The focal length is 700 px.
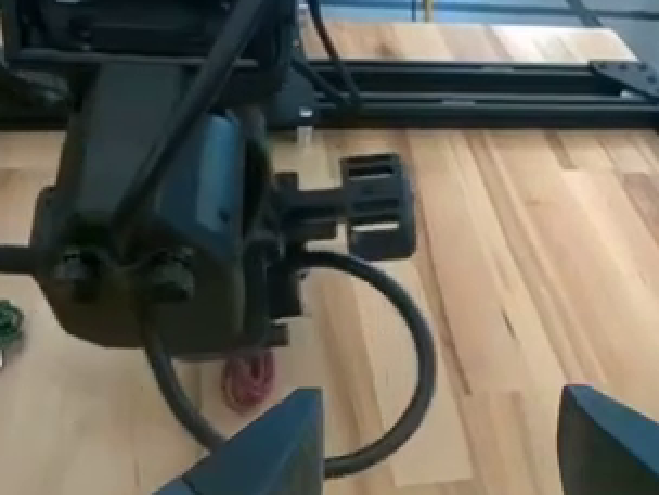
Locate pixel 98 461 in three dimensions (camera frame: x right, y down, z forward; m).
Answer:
(-0.112, 0.104, 0.344)

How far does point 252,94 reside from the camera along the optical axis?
0.222 m

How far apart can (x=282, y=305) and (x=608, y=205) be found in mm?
323

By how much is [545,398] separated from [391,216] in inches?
5.91

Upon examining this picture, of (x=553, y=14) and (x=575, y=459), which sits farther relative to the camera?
(x=553, y=14)

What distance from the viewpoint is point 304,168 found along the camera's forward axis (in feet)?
1.720

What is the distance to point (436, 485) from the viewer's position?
0.343m

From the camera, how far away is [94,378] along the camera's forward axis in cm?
37.9

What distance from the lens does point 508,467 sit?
0.353m

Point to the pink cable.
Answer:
(254, 372)

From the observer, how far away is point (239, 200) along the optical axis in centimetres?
22.0

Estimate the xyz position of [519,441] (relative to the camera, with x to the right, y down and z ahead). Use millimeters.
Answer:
(102, 104, 365)

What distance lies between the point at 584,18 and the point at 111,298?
2913mm

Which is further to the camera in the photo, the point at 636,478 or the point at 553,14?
the point at 553,14

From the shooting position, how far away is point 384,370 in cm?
39.4

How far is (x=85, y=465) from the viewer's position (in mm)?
342

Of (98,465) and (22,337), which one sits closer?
(98,465)

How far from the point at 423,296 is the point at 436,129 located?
189 mm
